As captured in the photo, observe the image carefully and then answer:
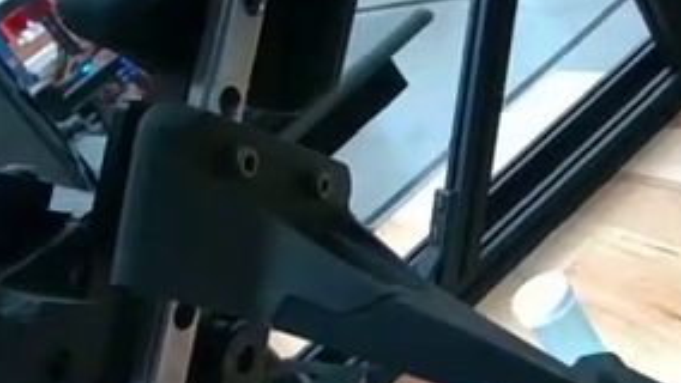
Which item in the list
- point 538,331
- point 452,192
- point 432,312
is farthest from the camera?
point 452,192

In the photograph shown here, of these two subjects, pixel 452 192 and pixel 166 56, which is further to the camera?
pixel 452 192

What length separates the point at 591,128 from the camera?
19.69 inches

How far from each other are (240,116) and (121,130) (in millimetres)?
25

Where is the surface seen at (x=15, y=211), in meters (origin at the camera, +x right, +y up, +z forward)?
(-0.054, -0.004, 0.135)

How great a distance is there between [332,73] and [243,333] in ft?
0.191

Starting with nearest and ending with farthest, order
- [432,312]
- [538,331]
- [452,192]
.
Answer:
[432,312] → [538,331] → [452,192]

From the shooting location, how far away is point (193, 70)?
0.486 feet

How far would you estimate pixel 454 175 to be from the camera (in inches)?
17.58

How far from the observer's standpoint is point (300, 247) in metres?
0.121

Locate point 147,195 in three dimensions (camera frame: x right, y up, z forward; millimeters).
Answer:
(-28, -1, 119)

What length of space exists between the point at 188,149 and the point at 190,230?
12mm

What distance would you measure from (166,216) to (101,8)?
3.4 cm

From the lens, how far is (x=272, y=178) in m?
0.140

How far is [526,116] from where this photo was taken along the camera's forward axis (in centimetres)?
60.6

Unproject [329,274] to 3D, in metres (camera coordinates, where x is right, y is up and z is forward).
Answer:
(-0.001, -0.013, 0.119)

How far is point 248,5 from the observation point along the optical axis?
0.152 metres

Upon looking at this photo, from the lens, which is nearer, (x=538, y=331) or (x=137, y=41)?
(x=137, y=41)

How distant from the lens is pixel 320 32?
170mm

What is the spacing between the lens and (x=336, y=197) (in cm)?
15.8

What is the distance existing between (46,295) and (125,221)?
0.025 metres

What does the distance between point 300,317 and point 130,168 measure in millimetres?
34
